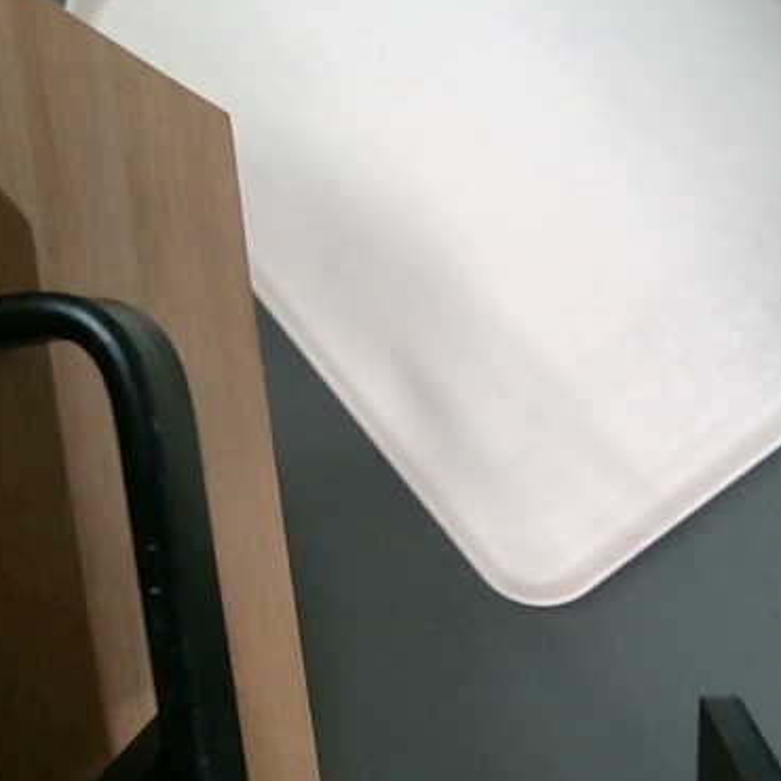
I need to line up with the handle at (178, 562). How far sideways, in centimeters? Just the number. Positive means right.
-3.7
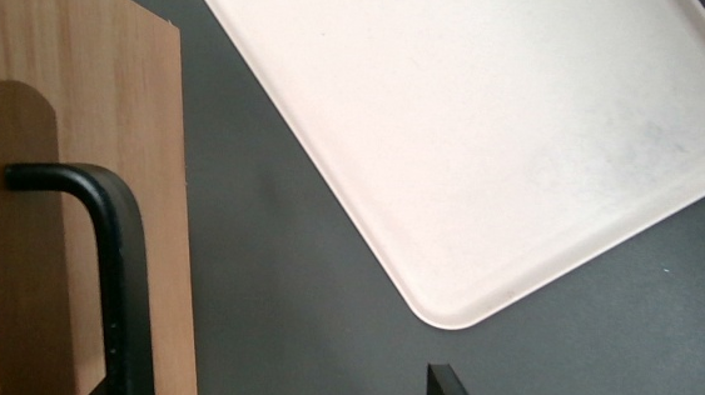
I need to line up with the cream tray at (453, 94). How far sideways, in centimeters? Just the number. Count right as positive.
11.5
